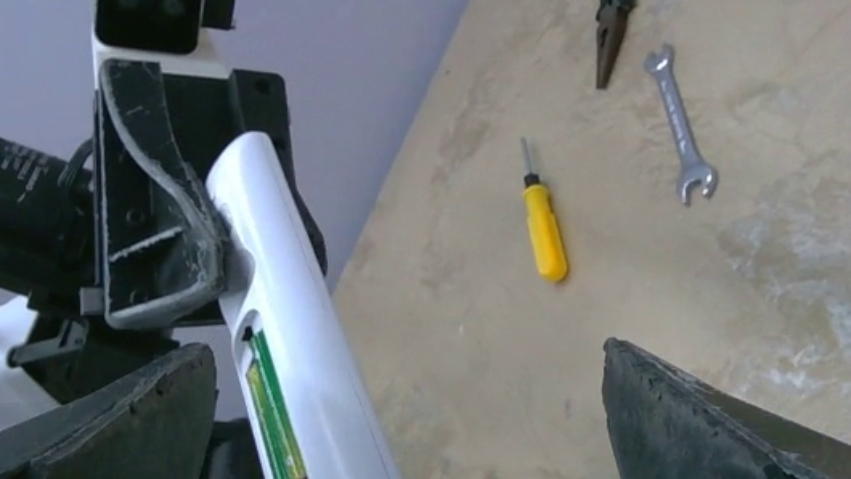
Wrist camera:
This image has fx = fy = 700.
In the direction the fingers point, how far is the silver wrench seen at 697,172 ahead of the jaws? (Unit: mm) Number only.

216

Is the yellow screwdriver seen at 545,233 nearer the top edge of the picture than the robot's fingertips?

yes

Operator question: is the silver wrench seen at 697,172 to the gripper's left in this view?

no

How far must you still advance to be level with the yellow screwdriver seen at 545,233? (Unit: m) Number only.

0.247

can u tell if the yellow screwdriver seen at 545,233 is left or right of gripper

right

